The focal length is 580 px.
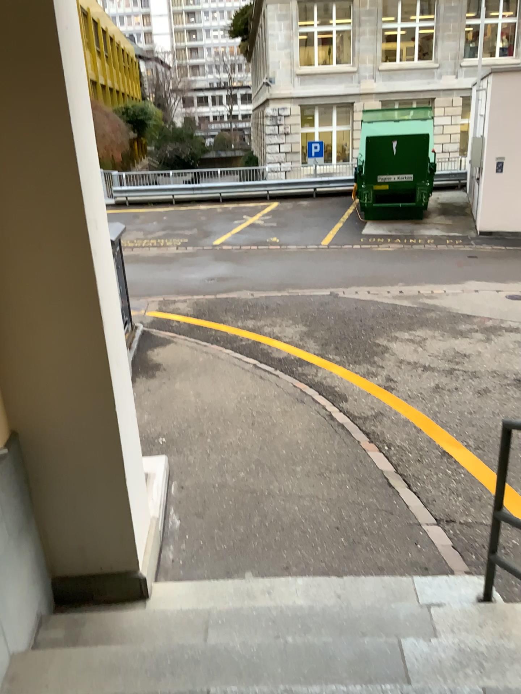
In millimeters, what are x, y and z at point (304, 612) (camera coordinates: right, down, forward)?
(195, 1193, 2523)

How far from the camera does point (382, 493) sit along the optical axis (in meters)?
3.76

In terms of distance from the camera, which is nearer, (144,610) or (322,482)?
(144,610)

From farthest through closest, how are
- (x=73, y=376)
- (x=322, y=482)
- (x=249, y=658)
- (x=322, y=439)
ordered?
(x=322, y=439) > (x=322, y=482) > (x=73, y=376) > (x=249, y=658)

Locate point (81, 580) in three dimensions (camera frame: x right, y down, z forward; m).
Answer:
(-0.88, 1.19, 2.87)

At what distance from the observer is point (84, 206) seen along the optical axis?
234 cm

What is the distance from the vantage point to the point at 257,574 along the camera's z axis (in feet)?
9.77

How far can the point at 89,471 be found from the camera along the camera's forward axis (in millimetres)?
2678

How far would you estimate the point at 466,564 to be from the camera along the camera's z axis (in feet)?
10.3

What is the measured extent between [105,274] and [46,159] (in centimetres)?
52

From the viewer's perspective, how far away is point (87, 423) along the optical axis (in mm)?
2590

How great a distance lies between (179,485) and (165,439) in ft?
2.13

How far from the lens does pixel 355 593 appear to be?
8.98ft

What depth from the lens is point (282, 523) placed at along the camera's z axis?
350 cm

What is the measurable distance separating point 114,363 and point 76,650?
1.15 meters

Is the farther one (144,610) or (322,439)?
(322,439)

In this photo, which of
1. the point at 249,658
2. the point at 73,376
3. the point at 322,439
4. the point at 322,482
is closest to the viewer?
the point at 249,658

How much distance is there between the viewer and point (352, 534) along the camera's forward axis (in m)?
3.38

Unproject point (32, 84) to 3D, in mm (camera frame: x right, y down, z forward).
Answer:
(-821, -925, 2094)

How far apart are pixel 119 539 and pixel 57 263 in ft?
4.57

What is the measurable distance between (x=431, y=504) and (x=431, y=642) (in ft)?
4.70

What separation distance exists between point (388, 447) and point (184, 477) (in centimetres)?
152
